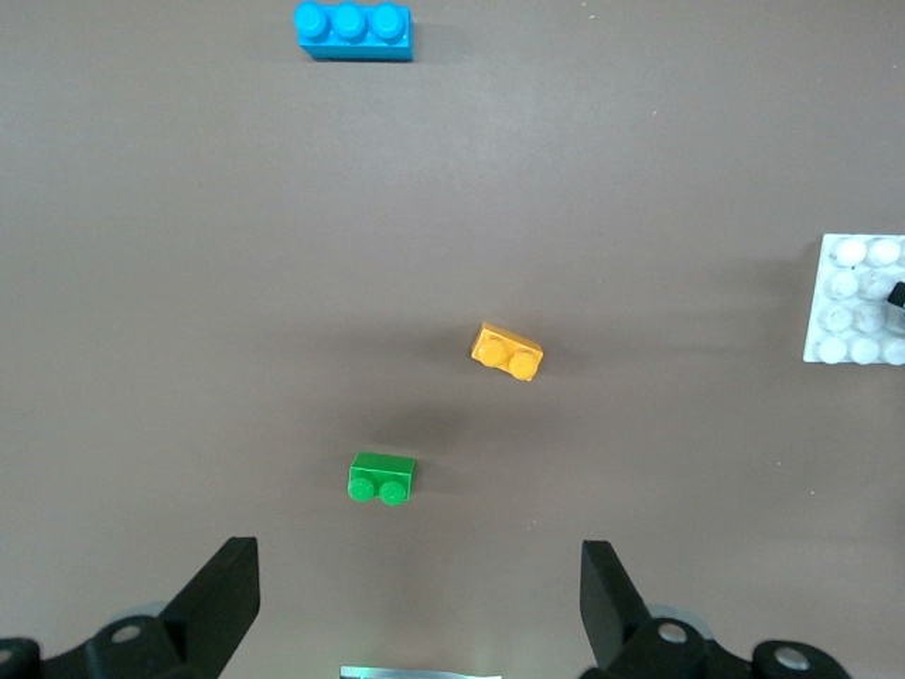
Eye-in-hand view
Which side of the blue brick located at x=349, y=28 needs a block so the yellow block located at x=504, y=350 can't slide sideways into it, left or right, from the camera's view?
a) left
b) right
b)
Using top-left origin pixel coordinates, which of the green brick located at x=378, y=474 or the yellow block located at x=504, y=350 has the maximum vertical coordinate?
a) the green brick
b) the yellow block
a)
Reading the picture as a north-up map, is the yellow block located at x=504, y=350 further north than the green brick located at x=378, y=474?
a) yes
b) no
a)
If I want a cropped picture showing the blue brick located at x=349, y=28 without the yellow block located at x=504, y=350, should I cut from the left or right side?
a) left
b) right
b)
